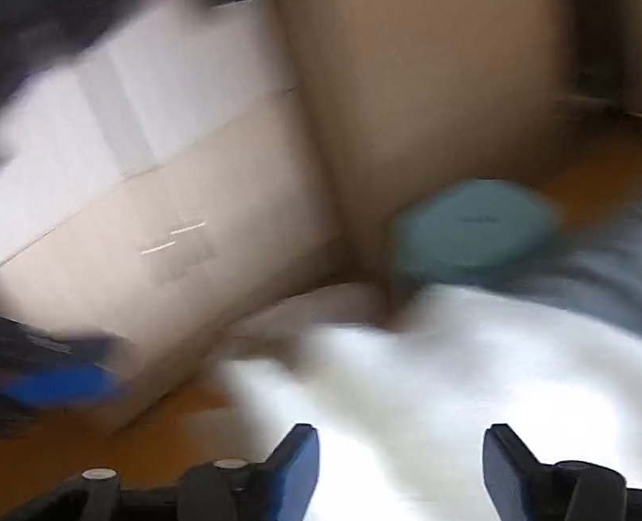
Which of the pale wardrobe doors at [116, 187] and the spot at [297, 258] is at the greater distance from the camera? spot at [297, 258]
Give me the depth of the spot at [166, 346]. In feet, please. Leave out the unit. 4.3
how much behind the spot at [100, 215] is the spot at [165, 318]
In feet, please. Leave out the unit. 0.6
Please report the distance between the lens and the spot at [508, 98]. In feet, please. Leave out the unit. 4.1
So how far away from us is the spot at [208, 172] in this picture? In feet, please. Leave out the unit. 3.9
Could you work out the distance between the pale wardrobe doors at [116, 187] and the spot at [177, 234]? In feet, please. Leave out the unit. 0.6
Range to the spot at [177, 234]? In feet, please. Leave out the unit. 4.0
